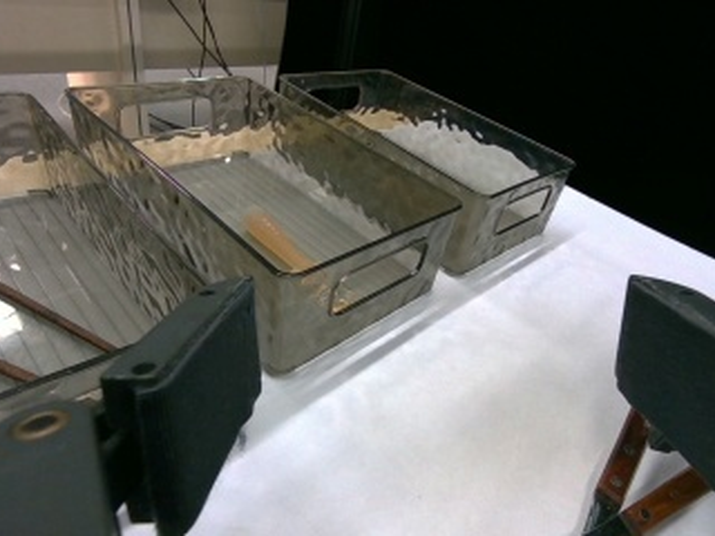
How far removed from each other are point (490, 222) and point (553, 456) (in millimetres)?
177

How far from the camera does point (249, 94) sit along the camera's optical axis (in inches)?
18.31

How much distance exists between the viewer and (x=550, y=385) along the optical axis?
0.309 metres

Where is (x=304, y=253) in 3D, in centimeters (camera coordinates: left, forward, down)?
(3.9, 37.4, -1.1)

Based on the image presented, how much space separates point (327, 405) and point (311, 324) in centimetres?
4.6

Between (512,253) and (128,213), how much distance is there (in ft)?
1.018

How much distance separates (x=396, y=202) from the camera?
37.1 cm

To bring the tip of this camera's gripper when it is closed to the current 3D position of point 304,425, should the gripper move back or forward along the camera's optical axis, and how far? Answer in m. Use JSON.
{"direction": "forward", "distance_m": 0.148}

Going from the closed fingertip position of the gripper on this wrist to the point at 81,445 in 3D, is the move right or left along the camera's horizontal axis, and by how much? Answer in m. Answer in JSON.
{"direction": "left", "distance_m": 0.052}

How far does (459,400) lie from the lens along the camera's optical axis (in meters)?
0.287

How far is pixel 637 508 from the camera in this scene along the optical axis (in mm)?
234

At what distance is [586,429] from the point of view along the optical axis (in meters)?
0.283

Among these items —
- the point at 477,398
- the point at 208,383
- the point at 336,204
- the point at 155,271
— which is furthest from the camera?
the point at 336,204

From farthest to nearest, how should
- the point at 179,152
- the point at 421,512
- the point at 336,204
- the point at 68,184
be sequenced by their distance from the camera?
the point at 179,152 → the point at 336,204 → the point at 68,184 → the point at 421,512

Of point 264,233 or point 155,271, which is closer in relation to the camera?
point 155,271

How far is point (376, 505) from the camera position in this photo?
0.230 meters

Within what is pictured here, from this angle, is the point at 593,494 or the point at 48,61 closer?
the point at 593,494

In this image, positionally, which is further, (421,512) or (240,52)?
(240,52)

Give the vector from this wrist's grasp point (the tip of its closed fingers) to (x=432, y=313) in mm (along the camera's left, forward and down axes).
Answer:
(-35, 237, 26)

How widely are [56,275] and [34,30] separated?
1.254 metres

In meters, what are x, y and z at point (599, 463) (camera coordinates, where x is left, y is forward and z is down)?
(-0.139, 0.265, 0.112)

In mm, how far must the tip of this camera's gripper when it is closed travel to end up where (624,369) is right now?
41

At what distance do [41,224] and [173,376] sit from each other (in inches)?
13.79

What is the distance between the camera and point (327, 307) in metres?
0.273

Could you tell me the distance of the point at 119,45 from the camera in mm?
1402

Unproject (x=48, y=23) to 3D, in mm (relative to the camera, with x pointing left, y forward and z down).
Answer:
(759, 1263, -604)

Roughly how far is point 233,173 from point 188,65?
4.249 ft
